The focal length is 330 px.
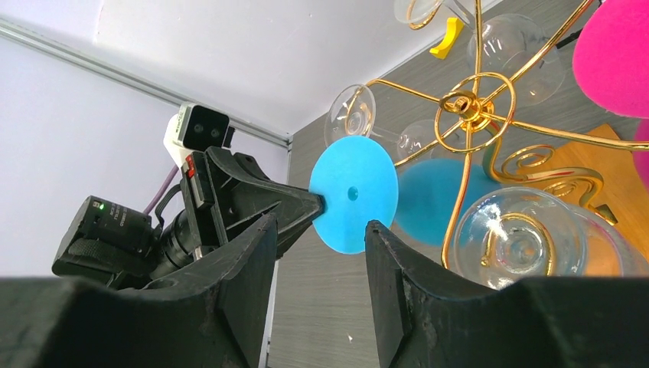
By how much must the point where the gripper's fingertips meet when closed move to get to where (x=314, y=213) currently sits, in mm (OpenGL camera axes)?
(-5, -3, -77)

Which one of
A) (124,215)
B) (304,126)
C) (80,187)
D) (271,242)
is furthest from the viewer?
(304,126)

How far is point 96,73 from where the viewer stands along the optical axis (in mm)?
857

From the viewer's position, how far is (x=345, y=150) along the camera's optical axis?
0.695 feet

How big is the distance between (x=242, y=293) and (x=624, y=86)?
158mm

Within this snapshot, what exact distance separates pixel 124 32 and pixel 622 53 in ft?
3.003

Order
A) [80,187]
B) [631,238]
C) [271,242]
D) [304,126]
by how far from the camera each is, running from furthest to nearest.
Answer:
[304,126] > [80,187] > [631,238] > [271,242]

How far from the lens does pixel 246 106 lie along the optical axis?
1011 millimetres

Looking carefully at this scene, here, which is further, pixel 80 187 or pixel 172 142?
pixel 80 187

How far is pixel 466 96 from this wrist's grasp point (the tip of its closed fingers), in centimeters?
13.0

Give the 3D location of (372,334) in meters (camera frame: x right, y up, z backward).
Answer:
(0.088, -0.287, -0.632)

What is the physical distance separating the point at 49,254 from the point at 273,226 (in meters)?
0.843

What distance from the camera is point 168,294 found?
60 millimetres

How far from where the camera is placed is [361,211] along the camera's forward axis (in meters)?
0.202

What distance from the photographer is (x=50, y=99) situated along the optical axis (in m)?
0.783

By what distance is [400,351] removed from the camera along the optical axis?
7.5 cm

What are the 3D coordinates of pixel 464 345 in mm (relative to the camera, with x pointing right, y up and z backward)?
(21, -24, -49)

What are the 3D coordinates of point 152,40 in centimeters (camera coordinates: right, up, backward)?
(-41.3, 34.3, -77.9)

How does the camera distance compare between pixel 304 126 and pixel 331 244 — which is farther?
pixel 304 126

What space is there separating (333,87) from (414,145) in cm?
59.9

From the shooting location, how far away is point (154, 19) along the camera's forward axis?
72.5cm

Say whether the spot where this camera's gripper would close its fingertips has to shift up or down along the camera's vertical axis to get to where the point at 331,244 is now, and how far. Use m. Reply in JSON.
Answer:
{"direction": "down", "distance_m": 0.023}

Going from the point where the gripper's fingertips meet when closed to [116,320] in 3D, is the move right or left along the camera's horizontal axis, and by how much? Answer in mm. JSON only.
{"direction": "left", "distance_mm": 23}

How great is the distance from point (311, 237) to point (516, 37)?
0.678 metres

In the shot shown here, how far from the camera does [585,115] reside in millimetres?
445

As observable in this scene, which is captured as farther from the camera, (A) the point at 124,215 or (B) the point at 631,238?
(B) the point at 631,238

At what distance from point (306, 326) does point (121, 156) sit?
0.639 metres
